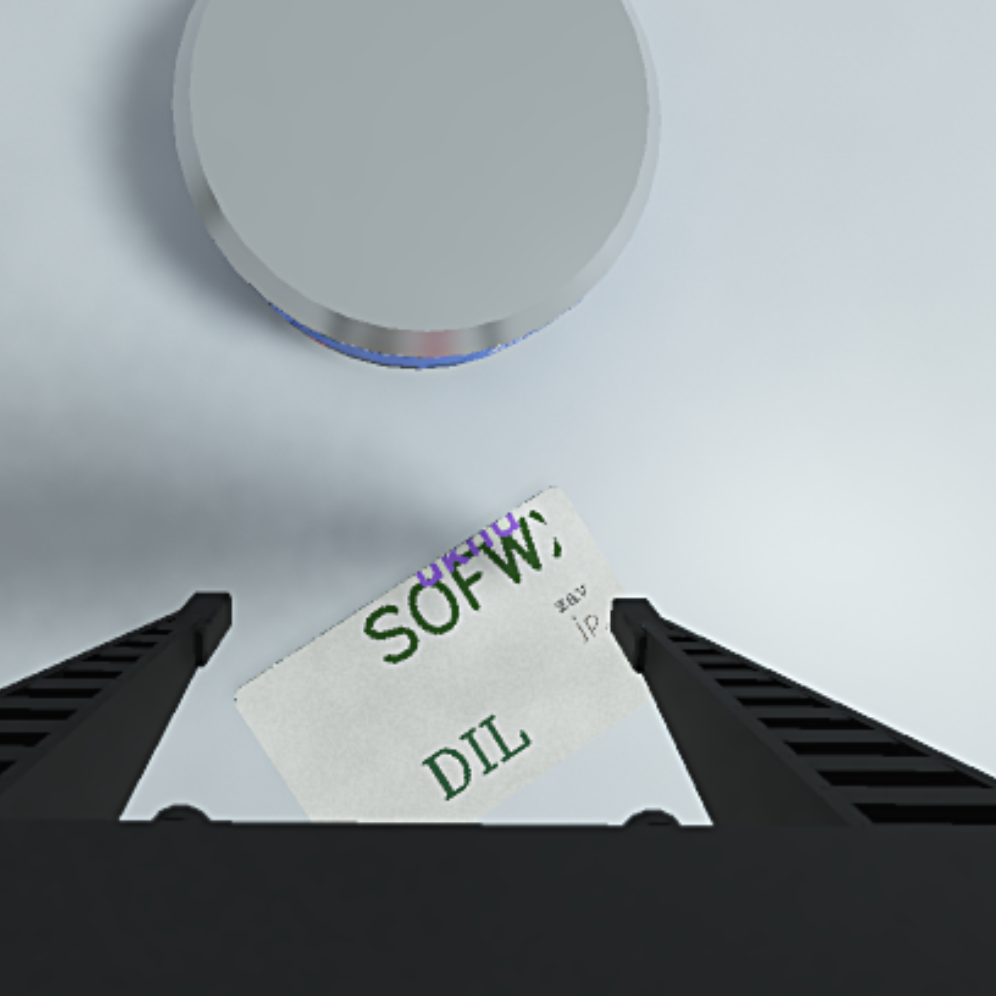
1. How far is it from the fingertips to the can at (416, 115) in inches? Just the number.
3.4
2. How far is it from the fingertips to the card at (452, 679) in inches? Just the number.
1.3
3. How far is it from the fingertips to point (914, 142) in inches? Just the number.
6.2
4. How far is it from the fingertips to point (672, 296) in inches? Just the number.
3.6
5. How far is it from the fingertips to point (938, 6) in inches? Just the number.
7.3
